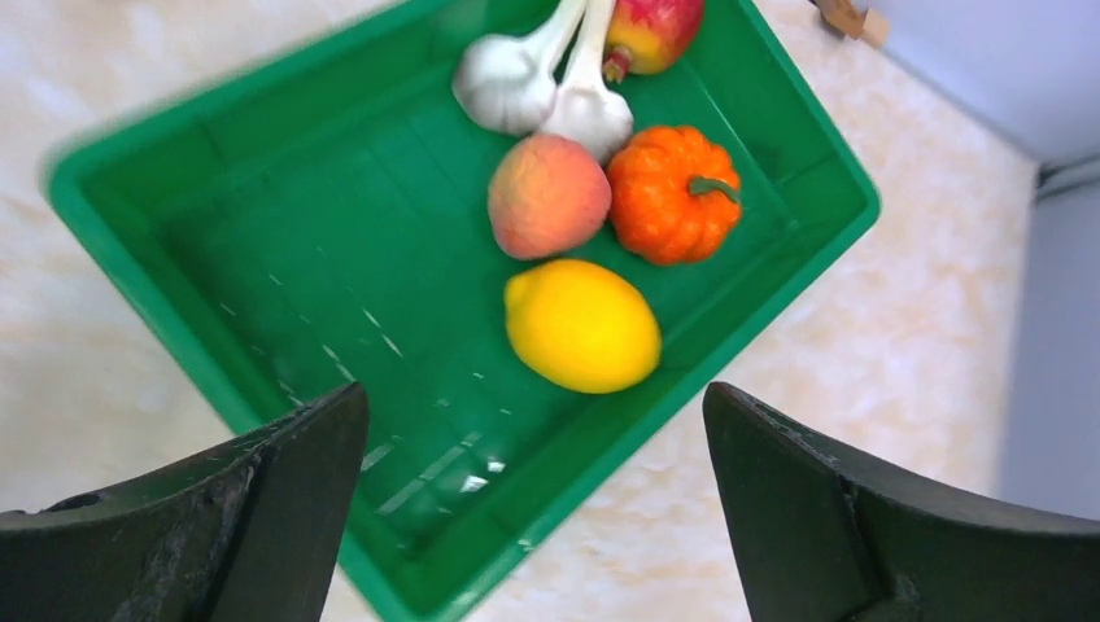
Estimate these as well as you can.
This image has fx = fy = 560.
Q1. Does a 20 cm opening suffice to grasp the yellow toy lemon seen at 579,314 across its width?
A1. Yep.

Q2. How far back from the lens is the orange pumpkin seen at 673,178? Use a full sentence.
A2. Relative to the camera, the orange pumpkin seen at 673,178 sits at a depth of 31.2 cm.

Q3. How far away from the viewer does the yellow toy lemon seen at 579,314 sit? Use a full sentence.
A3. The distance from the camera to the yellow toy lemon seen at 579,314 is 27.7 cm.

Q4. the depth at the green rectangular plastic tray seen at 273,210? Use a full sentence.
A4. The estimated depth of the green rectangular plastic tray seen at 273,210 from the camera is 29.1 cm.

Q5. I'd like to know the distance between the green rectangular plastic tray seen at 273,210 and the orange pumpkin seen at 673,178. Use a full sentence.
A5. The estimated distance from the orange pumpkin seen at 673,178 to the green rectangular plastic tray seen at 273,210 is 21.6 cm.

